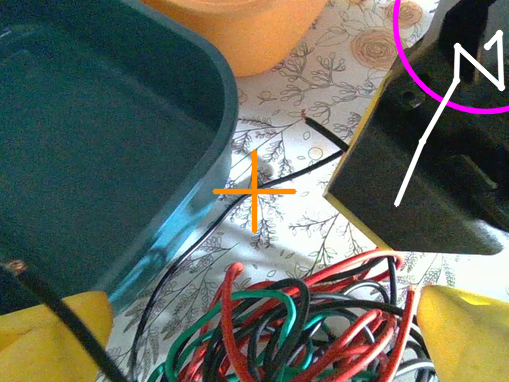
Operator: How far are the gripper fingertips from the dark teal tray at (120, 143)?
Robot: approximately 15.3 cm
